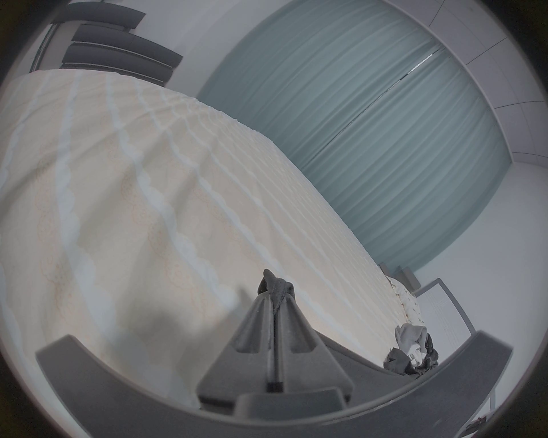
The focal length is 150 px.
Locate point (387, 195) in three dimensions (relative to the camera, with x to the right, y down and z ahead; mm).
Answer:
(1058, -220, 1161)

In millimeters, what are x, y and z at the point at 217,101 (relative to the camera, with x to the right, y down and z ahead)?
(-652, -1383, 1410)

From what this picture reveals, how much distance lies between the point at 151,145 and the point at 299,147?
1.345 metres

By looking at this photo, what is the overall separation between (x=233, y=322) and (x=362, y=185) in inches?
57.27

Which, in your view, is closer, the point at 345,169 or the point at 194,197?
the point at 194,197

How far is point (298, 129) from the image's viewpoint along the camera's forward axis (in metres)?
1.245

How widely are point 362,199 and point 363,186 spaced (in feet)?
0.419

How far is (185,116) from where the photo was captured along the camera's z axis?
0.870 ft

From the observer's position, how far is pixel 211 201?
16.8cm

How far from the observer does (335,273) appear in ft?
0.983

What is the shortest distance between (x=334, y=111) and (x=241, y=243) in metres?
1.476

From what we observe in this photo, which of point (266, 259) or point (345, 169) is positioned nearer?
point (266, 259)

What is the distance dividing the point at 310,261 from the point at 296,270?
60 mm

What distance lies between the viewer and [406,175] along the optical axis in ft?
3.423

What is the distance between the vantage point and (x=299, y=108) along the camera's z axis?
1176 millimetres

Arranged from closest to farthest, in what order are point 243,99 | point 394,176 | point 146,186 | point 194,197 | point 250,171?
point 146,186 < point 194,197 < point 250,171 < point 394,176 < point 243,99

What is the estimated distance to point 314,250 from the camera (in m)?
0.301

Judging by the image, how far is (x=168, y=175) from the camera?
0.140 m

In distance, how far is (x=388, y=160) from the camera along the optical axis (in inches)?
42.05

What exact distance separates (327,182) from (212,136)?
1.204m

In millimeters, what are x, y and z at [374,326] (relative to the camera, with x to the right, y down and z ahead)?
(259, 275, 278)

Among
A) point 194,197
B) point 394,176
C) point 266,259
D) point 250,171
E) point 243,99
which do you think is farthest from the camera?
point 243,99

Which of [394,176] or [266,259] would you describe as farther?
[394,176]
